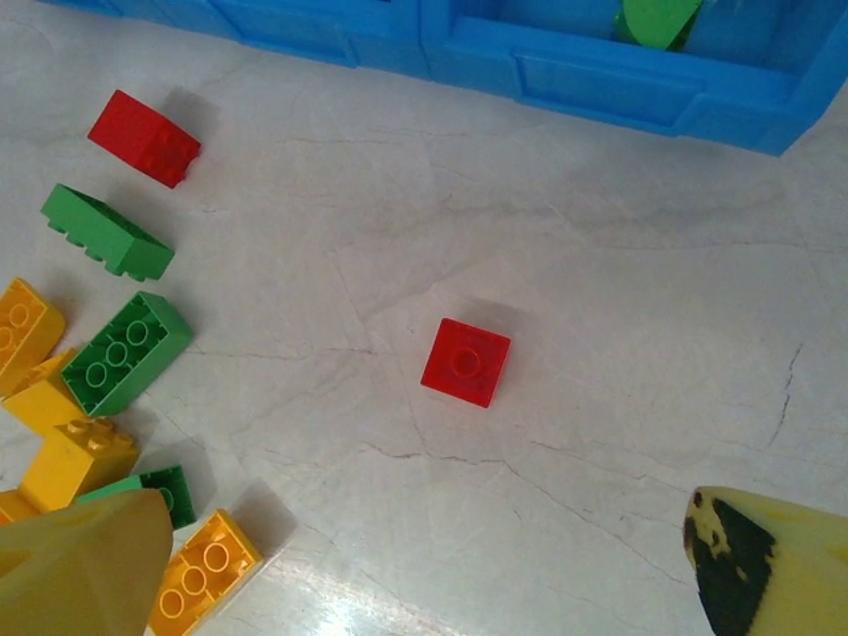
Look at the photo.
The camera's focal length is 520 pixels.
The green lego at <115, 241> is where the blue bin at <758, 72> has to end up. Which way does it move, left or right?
left
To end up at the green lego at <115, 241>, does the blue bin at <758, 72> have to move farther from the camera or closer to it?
farther
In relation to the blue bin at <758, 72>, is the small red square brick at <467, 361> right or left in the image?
left
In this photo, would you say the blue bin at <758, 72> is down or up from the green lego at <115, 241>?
up
